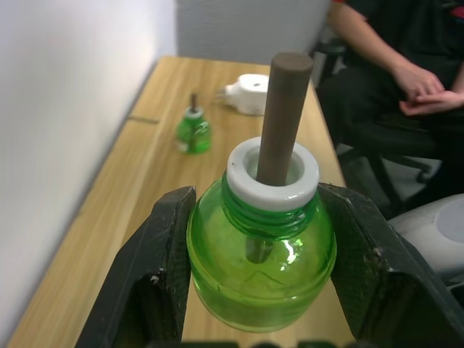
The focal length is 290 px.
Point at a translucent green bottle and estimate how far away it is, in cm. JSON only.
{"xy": [243, 219], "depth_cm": 6.9}
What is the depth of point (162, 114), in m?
0.41
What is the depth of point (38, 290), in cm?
22.4
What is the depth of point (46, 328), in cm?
20.4
